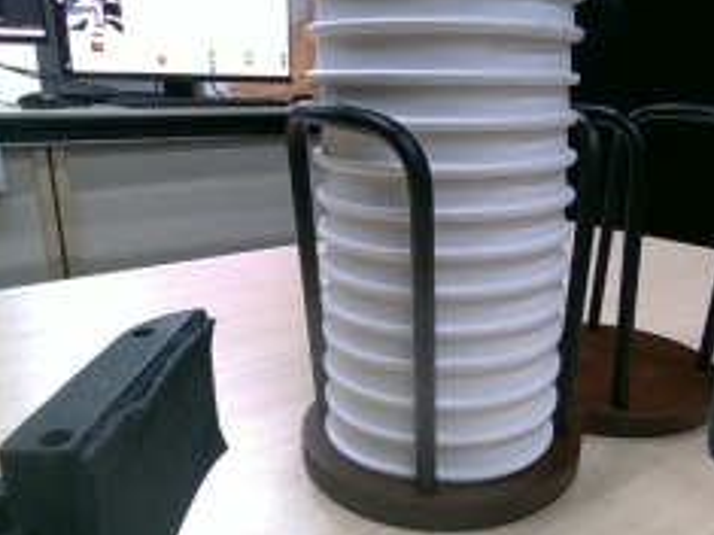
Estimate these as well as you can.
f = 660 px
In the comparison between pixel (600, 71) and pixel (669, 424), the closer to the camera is pixel (669, 424).
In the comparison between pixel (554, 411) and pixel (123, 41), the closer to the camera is pixel (554, 411).
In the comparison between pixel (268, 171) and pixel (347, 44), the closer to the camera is pixel (347, 44).
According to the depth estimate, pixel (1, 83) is 1881 mm from the camera.
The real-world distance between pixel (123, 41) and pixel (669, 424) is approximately 1723 mm.
